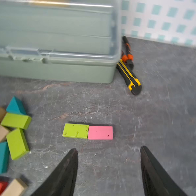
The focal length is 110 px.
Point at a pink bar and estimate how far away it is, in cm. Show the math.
Location: (100, 133)
Edge pixels: (88, 133), (113, 133)
Size in the image = 113 - 88 = 25 px
Physical size ~ 6.1 cm
Depth = focal length * physical size / size in the image = 110 * 6.1 / 25 = 26.8 cm
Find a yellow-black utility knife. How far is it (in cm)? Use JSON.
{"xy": [130, 76], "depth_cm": 35.5}
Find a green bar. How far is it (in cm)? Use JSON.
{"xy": [76, 130], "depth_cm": 27.3}
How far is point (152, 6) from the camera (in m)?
0.413
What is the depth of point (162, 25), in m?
0.460
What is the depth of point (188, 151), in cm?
26.8
